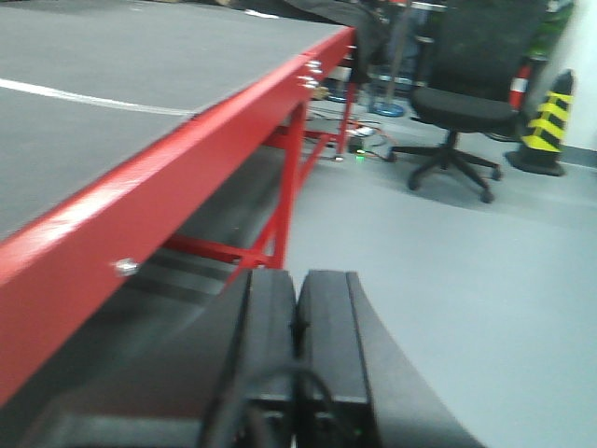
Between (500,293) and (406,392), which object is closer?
(406,392)

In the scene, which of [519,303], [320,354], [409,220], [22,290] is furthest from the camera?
[409,220]

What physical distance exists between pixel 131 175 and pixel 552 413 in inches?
54.63

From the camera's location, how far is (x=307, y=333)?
87 millimetres

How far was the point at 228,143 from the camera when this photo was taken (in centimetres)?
64.0

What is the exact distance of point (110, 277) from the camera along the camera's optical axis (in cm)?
38.9

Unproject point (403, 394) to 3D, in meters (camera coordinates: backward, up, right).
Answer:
(-0.074, -0.031, 0.019)

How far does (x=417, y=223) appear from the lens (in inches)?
88.65

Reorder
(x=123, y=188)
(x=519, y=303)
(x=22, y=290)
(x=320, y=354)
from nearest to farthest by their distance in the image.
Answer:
1. (x=320, y=354)
2. (x=22, y=290)
3. (x=123, y=188)
4. (x=519, y=303)

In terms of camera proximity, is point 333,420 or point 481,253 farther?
point 481,253

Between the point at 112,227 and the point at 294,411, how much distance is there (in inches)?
13.64

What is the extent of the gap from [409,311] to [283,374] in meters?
1.664

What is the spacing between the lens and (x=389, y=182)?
2695 mm

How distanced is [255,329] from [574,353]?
1.792 meters

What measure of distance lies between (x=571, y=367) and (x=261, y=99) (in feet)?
4.446

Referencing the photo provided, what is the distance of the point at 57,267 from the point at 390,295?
1516mm

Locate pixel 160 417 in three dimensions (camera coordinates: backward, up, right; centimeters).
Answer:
(-5.9, -2.7, -1.6)

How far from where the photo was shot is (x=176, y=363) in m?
0.074

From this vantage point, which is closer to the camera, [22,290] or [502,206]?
[22,290]

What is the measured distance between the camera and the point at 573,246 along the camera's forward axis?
2195mm

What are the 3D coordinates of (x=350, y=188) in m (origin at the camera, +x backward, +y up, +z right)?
(-2.547, 0.077, 0.351)

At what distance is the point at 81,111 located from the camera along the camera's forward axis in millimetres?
586

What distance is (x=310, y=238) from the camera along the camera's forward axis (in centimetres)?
200.0
